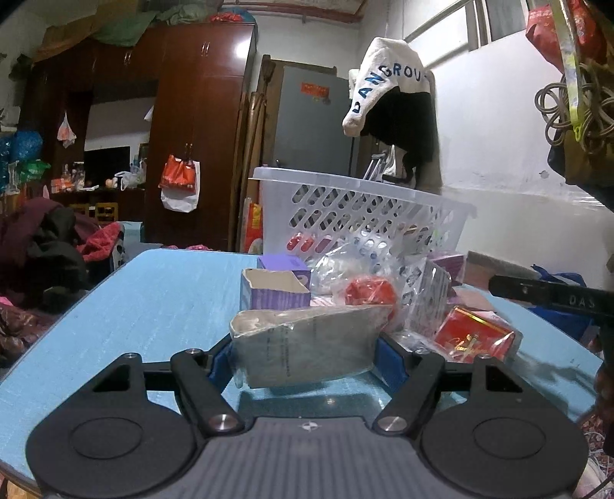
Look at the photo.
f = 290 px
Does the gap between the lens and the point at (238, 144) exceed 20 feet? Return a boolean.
false

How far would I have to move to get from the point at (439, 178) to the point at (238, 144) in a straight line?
roughly 5.5 feet

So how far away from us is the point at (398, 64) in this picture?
roughly 3.7 feet

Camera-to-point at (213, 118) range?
roughly 6.8 feet

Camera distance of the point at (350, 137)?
roughly 8.6 feet

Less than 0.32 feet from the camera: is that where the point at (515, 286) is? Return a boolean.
false

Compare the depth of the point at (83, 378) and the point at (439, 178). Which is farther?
the point at (439, 178)

